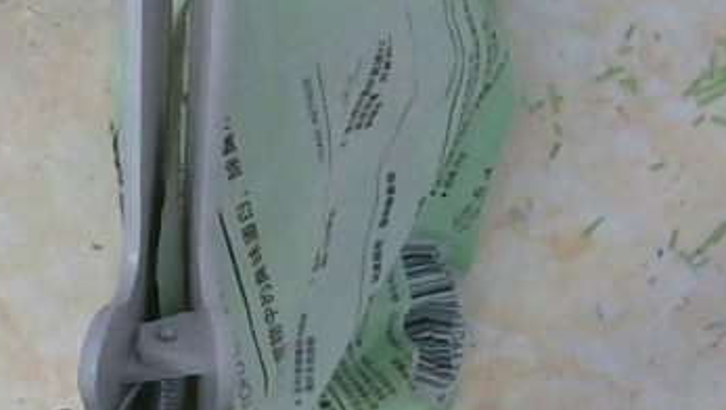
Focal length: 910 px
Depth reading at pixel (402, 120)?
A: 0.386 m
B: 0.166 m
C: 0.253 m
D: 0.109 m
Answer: C: 0.253 m
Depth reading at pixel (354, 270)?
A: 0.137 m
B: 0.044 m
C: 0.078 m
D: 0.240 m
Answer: D: 0.240 m
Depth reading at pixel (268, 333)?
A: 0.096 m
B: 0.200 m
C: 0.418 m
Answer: B: 0.200 m
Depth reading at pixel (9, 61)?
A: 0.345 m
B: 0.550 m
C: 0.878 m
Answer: A: 0.345 m
